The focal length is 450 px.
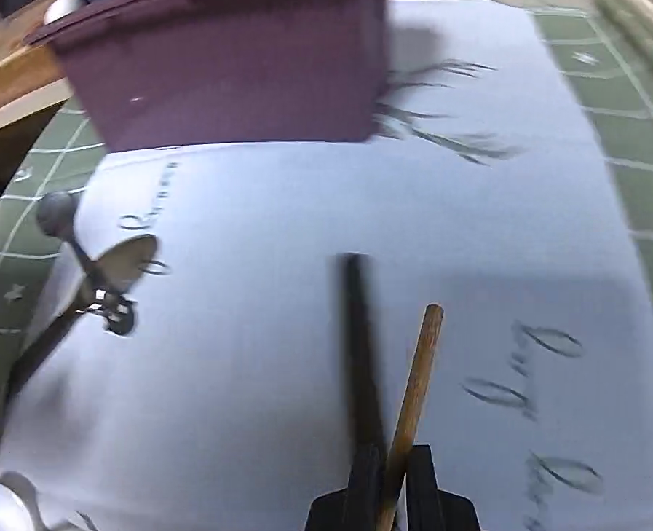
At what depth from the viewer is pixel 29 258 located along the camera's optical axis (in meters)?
0.23

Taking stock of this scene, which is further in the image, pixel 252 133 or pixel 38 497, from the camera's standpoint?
pixel 252 133

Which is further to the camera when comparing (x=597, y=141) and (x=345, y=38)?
(x=597, y=141)

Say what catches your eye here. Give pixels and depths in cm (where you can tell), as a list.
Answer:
- purple utensil holder (234, 59): 19.8 cm
- thin wooden stick (420, 371): 12.7 cm
- black-handled utensil (362, 358): 15.7 cm
- white spoon (1, 524)

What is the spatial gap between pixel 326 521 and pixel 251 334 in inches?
3.81

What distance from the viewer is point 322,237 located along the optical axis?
194mm

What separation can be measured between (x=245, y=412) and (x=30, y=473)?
0.361 ft

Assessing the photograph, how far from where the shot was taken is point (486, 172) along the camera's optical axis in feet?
0.66

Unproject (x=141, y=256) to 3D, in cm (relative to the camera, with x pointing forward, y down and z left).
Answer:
(21.0, -0.7, 9.2)

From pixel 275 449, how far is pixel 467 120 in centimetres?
19.0

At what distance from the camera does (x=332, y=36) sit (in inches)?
7.04

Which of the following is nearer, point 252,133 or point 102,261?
point 102,261

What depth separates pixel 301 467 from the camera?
13.7 centimetres

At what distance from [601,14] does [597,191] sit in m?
0.22

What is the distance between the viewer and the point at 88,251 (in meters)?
0.22

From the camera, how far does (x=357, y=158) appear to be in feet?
0.72

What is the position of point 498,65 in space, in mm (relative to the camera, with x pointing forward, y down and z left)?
(263, -138, -108)

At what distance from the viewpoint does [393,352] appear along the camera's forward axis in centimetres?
15.7
